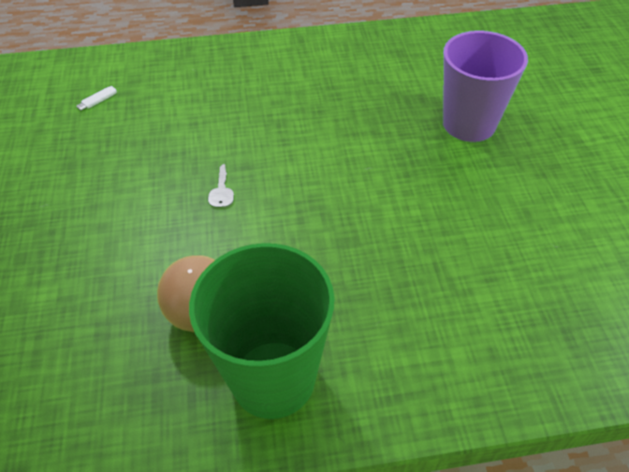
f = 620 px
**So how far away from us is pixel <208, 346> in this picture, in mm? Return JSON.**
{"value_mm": 350}

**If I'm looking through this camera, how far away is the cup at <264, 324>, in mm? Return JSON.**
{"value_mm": 448}

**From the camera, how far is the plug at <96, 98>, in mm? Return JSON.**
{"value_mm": 646}

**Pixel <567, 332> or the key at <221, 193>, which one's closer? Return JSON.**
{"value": "pixel <567, 332>"}

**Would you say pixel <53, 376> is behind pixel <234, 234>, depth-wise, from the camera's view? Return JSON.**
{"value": false}

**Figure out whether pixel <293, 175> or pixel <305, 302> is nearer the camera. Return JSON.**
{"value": "pixel <305, 302>"}

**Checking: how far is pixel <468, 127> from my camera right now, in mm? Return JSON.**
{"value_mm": 590}

